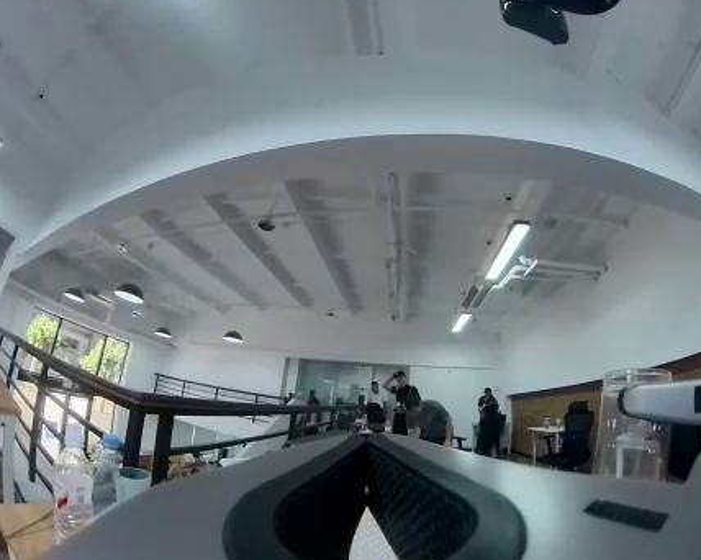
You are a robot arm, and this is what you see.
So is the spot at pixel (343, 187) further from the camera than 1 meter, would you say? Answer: Yes.
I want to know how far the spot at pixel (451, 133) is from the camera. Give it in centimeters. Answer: Roughly 94.2 centimeters.
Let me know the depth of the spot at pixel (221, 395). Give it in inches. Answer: 234.5 inches.
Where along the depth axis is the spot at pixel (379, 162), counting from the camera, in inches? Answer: The depth is 44.3 inches.
